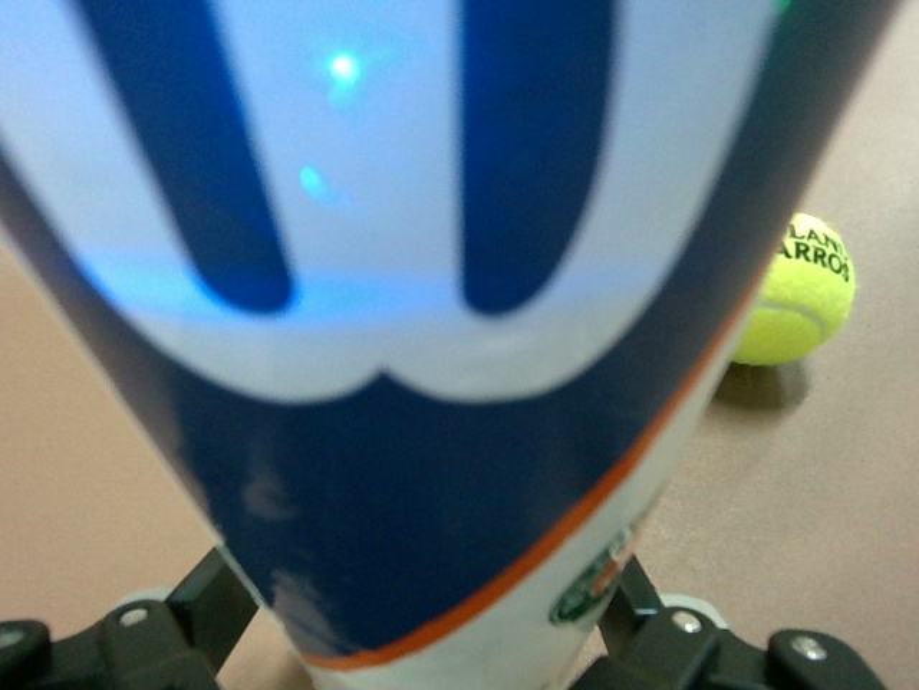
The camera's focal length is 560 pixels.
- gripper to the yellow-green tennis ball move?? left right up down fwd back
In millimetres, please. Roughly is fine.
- 140 mm to the right / 74 mm up / 54 mm forward.
